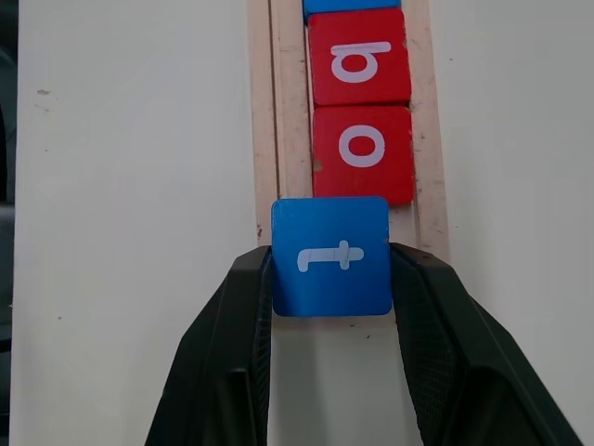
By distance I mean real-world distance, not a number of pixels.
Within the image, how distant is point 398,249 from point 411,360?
26mm

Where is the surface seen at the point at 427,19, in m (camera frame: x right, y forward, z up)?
(0.046, 0.123, 0.069)

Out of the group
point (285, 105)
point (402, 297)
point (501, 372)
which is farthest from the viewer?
point (285, 105)

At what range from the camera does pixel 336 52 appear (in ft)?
0.365

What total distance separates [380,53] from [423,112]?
0.080 feet

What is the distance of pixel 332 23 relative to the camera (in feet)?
0.366

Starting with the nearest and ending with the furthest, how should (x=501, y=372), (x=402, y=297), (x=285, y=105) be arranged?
(x=501, y=372)
(x=402, y=297)
(x=285, y=105)

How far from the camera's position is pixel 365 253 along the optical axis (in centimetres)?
9.4

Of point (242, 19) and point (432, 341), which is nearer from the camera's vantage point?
point (432, 341)

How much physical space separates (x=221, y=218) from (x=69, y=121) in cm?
7.2

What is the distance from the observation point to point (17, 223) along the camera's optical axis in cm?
13.8

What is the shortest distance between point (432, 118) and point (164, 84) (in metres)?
0.099

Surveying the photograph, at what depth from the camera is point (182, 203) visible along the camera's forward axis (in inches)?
5.36

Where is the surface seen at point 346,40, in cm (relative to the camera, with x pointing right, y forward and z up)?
(1.7, 11.1, 5.6)

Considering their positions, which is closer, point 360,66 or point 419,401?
point 419,401

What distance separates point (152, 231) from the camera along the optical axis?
0.450 feet

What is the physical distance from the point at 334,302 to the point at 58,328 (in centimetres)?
10.9

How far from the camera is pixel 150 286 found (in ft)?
0.447

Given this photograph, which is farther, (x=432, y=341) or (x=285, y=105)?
(x=285, y=105)

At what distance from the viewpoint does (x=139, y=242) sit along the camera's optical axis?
0.137 metres

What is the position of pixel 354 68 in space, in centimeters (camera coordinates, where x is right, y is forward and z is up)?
(1.9, 11.1, 4.7)

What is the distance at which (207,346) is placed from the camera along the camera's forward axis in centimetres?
6.4

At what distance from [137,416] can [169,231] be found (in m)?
0.069
